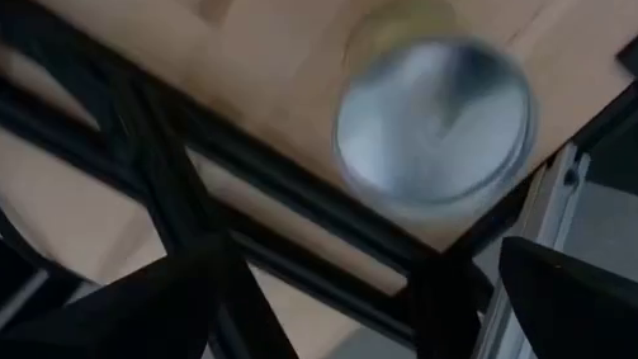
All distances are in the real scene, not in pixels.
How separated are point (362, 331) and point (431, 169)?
0.21 meters

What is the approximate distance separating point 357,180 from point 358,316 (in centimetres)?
16.9

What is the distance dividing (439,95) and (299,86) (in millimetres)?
109

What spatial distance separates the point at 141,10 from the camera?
206mm

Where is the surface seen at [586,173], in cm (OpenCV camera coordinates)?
(15.8, -0.4, 23.6)

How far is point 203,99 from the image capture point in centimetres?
23.0

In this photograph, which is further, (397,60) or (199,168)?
(199,168)

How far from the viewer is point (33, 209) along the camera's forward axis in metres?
0.26

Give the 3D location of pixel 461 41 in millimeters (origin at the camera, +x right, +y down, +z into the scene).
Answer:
(42, -41, 120)

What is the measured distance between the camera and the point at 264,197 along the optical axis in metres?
0.26

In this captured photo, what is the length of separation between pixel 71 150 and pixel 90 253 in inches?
3.52

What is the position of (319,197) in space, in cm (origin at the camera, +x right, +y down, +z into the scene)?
(0.0, 1.1, 24.9)

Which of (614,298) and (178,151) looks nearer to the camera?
(614,298)

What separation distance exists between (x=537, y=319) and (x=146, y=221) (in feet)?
0.79

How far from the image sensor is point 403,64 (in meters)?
0.12

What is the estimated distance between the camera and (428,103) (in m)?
0.13

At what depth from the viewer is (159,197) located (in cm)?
17.9

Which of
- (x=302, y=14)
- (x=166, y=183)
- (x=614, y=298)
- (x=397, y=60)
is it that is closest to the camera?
(x=614, y=298)

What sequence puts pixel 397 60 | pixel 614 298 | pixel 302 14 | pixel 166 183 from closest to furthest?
pixel 614 298 < pixel 397 60 < pixel 166 183 < pixel 302 14

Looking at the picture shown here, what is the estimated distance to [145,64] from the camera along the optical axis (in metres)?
0.22

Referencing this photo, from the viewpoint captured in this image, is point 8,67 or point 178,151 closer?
point 178,151

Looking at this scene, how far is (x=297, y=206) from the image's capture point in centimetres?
24.9
